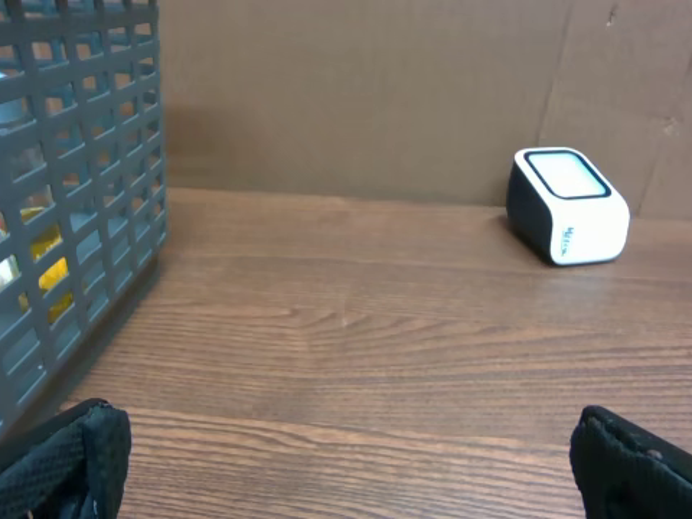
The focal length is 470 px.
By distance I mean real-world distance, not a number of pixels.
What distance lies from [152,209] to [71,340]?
132 millimetres

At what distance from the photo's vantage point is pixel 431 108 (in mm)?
568

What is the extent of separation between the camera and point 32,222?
23.2 cm

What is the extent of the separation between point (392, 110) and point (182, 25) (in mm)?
272

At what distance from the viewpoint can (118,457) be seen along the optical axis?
9.7cm

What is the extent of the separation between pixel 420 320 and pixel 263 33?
0.387 m

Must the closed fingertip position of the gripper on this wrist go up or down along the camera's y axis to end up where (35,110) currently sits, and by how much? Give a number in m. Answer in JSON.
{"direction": "up", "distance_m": 0.107}

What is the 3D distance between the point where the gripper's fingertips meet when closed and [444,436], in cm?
22.5

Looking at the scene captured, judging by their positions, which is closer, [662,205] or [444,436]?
[444,436]

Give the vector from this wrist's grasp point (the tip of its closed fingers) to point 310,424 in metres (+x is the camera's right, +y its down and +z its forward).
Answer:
(-0.022, 0.073, 0.206)

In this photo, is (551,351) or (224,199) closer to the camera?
(551,351)

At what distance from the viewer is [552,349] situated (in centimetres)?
37.0

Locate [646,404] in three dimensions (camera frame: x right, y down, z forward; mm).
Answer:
(209, 101, 323)

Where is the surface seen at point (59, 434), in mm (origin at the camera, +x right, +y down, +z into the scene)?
(-47, 29, 77)

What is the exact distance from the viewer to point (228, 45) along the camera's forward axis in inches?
22.14

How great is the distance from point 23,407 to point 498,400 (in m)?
0.287

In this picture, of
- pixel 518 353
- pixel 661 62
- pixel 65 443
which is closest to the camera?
pixel 65 443

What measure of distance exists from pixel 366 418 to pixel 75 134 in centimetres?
25.2

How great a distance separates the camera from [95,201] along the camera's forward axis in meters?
0.291

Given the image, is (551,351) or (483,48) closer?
(551,351)

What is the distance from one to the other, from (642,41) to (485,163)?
207 mm

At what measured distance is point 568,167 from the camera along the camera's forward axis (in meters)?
0.503

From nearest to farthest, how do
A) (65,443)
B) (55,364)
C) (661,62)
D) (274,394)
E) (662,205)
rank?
(65,443), (55,364), (274,394), (661,62), (662,205)

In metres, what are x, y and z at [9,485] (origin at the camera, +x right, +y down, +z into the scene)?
(-0.048, 0.032, 0.066)

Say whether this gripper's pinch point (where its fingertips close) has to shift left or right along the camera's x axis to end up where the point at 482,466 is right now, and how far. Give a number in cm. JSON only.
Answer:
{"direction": "right", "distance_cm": 8.2}

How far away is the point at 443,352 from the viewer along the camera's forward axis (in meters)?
0.366

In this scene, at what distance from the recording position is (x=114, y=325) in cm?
38.4
